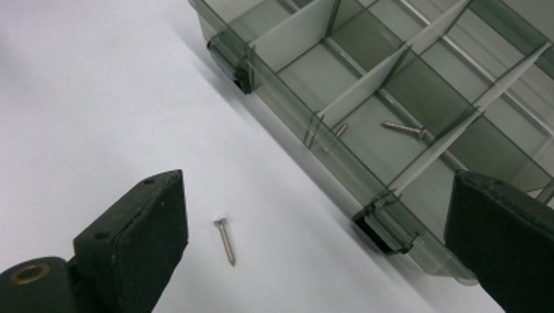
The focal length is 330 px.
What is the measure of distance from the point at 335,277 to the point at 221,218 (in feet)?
0.21

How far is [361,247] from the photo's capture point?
0.17 meters

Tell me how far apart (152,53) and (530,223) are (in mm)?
201

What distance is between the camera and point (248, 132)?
0.19 m

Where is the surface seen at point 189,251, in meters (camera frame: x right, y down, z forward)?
(-0.044, 0.048, 0.165)

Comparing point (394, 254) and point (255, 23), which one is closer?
point (394, 254)

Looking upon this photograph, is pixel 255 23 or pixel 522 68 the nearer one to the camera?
pixel 522 68

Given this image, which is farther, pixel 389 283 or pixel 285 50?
pixel 285 50

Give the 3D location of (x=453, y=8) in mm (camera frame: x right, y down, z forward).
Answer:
(93, -78, 171)

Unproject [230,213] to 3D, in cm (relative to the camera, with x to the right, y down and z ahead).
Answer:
(-2.4, 3.0, 17.3)

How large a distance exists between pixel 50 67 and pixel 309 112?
0.512 ft

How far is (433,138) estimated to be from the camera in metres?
0.19

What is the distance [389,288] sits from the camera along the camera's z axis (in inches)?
6.46

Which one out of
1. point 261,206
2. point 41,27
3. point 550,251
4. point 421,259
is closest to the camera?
point 550,251

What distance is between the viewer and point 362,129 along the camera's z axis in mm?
192

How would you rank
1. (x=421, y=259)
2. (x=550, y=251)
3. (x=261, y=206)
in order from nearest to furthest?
(x=550, y=251) < (x=421, y=259) < (x=261, y=206)

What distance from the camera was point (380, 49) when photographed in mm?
180

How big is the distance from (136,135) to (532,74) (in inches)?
9.86

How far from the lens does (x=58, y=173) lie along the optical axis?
0.573ft

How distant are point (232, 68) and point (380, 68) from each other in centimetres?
7.4

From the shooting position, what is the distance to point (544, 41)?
0.17 m

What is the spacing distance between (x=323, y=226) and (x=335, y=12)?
120 mm

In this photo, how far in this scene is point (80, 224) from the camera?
0.17 m
